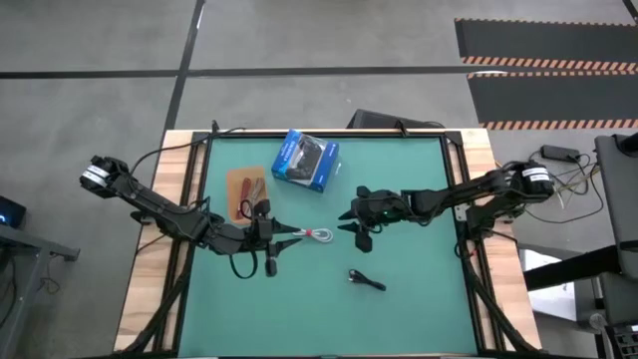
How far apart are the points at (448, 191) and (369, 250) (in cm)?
25.0
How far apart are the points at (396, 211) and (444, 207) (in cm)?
11.9
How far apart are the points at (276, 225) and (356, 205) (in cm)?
21.0
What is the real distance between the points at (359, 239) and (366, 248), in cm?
3.1
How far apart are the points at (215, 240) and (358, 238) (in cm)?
36.0
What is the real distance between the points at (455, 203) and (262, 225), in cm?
45.6
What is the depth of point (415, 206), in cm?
80.6
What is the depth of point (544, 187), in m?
0.672
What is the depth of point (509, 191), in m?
0.687
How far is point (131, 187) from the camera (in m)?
0.681
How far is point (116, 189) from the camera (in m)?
0.667
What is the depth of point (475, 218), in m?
0.900
